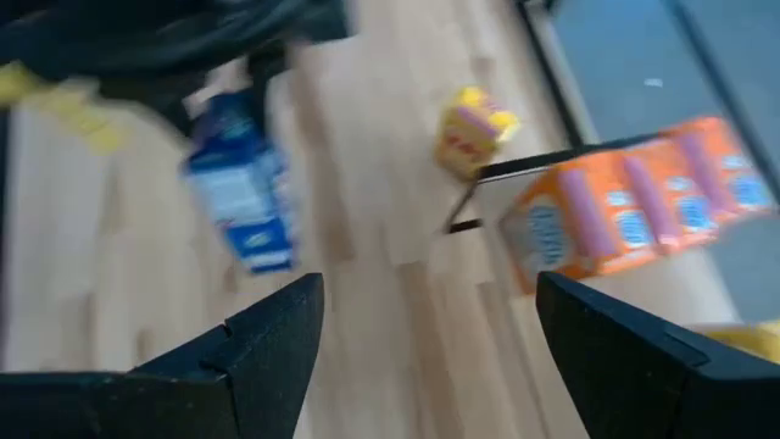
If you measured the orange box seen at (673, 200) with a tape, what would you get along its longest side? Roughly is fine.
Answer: 69 millimetres
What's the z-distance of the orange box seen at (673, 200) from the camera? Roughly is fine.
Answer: 238 millimetres
